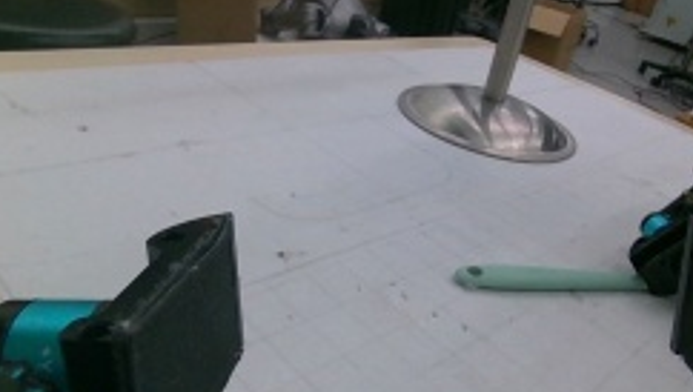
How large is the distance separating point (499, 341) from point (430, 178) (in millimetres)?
151

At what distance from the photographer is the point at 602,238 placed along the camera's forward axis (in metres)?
0.361

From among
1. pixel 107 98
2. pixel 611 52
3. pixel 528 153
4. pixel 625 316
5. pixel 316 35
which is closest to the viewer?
pixel 625 316

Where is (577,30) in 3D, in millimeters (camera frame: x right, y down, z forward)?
(1146, -823, 3031)

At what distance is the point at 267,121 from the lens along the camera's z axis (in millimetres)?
424

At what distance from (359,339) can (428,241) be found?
91 mm

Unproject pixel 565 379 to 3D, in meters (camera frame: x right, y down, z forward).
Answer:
(0.091, 0.076, 0.247)

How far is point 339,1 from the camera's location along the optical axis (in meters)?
2.649

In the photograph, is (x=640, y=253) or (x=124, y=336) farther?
(x=640, y=253)

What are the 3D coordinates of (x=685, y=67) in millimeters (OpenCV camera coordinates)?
(1899, -721, 3352)

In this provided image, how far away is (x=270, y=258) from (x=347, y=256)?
37 mm

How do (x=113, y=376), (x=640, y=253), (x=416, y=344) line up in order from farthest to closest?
(x=640, y=253), (x=416, y=344), (x=113, y=376)

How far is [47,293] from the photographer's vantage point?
24.3 centimetres

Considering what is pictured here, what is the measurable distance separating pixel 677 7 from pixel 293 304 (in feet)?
13.701

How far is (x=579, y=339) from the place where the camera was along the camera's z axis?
0.891 feet

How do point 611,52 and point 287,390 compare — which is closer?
point 287,390

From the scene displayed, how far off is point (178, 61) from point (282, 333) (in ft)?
1.026

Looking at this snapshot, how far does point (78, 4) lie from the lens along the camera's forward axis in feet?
4.221

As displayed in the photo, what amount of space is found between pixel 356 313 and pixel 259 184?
113mm

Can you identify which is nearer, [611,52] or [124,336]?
[124,336]

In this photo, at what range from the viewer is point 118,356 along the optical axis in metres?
0.066

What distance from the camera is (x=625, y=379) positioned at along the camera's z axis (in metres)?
0.252

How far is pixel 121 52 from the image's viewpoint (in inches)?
19.20
